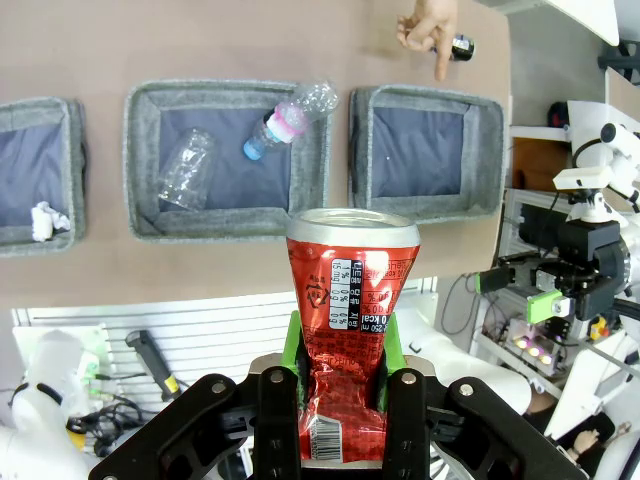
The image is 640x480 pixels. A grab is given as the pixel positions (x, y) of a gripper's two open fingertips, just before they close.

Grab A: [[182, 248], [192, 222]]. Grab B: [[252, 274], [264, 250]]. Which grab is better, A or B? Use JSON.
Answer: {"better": "A", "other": "misses"}

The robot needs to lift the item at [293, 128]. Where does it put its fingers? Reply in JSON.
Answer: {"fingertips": [[222, 70], [224, 99]]}

